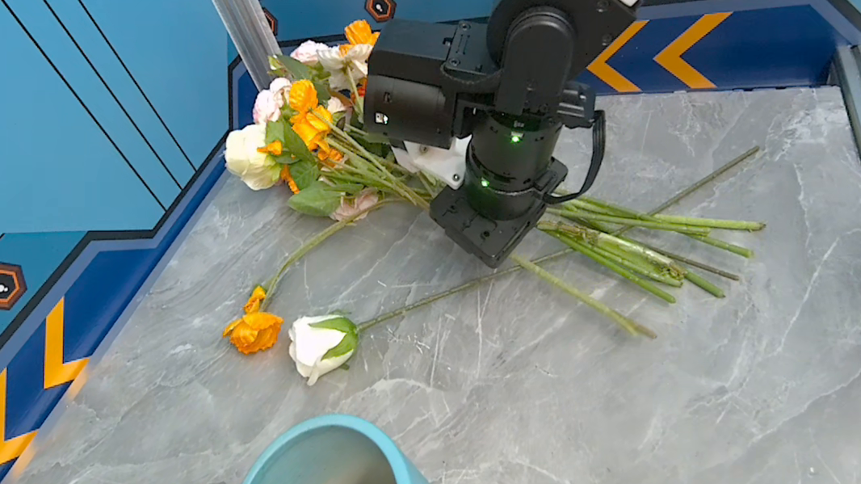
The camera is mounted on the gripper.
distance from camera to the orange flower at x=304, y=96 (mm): 580
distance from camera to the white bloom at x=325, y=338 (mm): 469
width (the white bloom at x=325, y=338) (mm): 58
